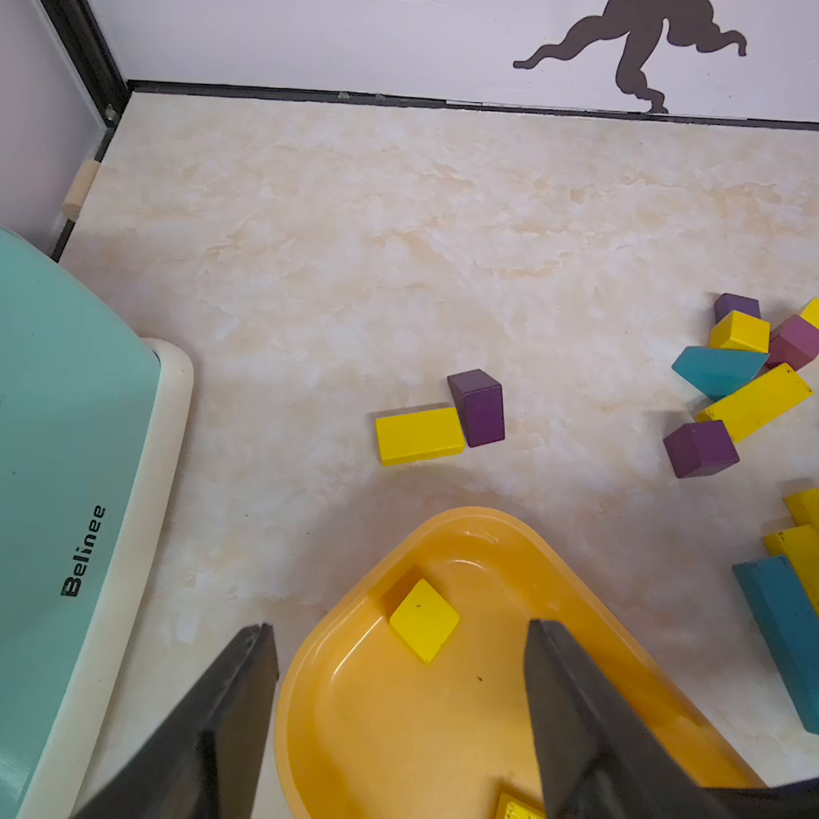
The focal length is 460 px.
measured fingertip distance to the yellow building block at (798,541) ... 13.5 inches
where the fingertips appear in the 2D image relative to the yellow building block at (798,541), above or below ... below
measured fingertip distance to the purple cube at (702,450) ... 11.9 inches
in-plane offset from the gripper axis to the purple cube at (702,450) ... 8.2 inches to the right; 3.4 inches down
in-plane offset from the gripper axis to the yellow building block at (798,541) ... 10.5 inches to the right; 5.2 inches down
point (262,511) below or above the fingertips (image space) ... above
